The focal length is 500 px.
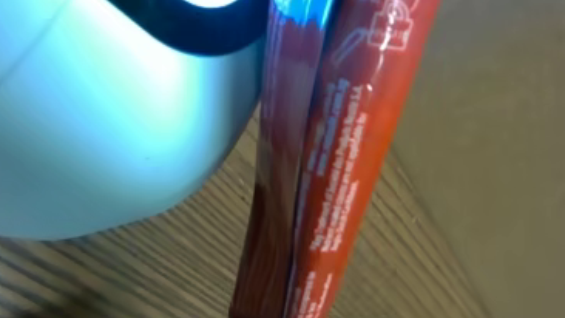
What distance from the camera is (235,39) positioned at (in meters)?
0.076

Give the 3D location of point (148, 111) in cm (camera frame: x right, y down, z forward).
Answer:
(-1.9, -0.7, 7.1)

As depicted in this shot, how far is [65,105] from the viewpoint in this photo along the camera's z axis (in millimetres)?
66

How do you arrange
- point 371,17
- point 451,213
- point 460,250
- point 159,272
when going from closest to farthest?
point 371,17 < point 159,272 < point 451,213 < point 460,250

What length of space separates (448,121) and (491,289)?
6.87 inches

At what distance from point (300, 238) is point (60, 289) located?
0.074 m

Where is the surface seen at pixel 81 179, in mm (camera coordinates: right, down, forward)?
(-30, 3, 75)

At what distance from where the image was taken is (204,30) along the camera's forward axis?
7.2 cm

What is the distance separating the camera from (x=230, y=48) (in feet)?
0.250

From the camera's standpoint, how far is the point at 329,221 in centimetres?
6.8

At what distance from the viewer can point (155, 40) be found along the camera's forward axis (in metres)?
0.067

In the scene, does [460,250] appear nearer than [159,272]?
No

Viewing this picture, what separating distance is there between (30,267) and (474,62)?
0.604 feet

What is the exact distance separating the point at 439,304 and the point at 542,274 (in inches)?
3.37

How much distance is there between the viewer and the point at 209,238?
15.5 centimetres

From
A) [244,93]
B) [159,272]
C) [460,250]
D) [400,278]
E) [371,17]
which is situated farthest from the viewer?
[460,250]

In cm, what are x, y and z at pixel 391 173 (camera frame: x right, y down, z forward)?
(5.6, 0.8, 25.7)

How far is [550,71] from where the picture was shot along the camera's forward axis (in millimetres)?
205

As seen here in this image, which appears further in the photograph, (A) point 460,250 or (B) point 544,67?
(A) point 460,250

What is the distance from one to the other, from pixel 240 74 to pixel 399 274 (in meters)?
0.201

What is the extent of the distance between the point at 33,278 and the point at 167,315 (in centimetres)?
4.0

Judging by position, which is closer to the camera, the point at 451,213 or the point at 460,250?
the point at 451,213

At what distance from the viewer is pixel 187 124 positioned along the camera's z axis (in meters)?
0.076
